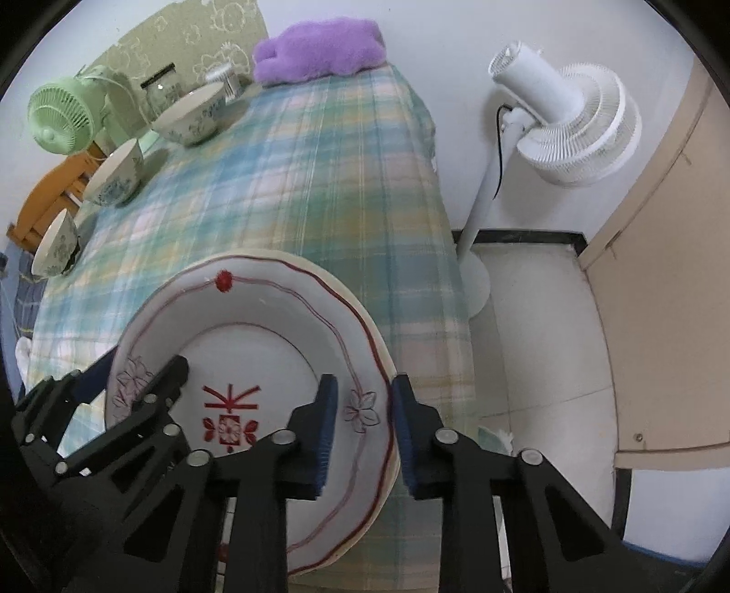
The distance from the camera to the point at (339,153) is 0.256 meters.
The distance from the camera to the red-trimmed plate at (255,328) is 0.160 meters.
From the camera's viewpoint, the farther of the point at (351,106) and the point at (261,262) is the point at (351,106).
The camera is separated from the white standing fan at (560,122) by 0.298 meters.
